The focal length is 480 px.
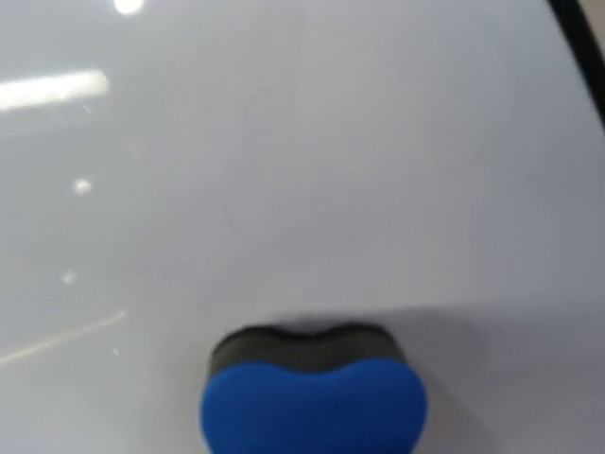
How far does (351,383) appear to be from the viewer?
81mm
